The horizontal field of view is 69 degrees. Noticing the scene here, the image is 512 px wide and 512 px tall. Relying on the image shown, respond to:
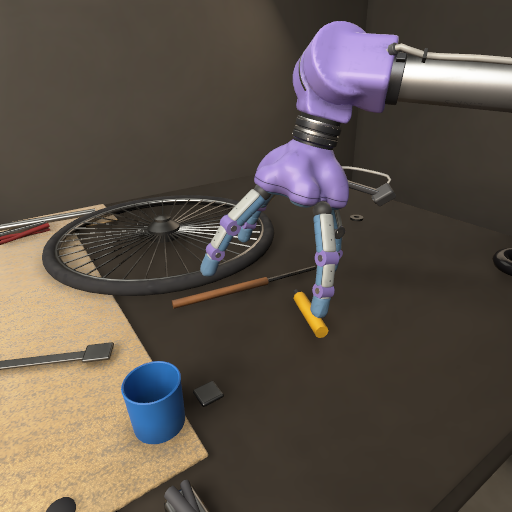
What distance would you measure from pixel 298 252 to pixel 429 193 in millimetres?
1762

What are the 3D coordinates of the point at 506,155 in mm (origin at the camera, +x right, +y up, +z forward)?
(1354, 543, 2018)

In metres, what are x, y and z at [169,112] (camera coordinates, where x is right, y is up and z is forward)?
(-0.463, 0.768, 1.998)

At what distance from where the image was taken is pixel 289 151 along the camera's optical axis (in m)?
0.472

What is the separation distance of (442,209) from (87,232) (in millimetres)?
2127

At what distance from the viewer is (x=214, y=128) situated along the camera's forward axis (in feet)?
7.134

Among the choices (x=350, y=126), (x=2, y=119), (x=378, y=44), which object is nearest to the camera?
(x=378, y=44)

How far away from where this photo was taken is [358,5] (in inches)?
95.17

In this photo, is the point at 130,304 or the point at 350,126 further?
the point at 350,126

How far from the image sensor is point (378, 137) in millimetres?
2669

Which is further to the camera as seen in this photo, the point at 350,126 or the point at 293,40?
the point at 350,126

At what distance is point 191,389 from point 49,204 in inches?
62.45

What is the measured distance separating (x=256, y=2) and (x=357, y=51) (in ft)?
6.555

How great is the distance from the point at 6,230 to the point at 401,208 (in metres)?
1.344

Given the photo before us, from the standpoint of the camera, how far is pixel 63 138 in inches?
69.61

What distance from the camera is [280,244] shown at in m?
1.127

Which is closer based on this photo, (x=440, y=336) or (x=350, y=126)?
(x=440, y=336)

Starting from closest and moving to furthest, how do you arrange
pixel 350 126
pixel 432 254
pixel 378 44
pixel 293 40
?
pixel 378 44, pixel 432 254, pixel 293 40, pixel 350 126

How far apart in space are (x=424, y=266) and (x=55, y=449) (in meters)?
0.893

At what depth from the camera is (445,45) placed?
2.124m

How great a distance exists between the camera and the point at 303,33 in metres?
2.270

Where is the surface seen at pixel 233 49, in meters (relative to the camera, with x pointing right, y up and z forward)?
(-0.125, 1.143, 2.066)

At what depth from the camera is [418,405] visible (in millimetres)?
587
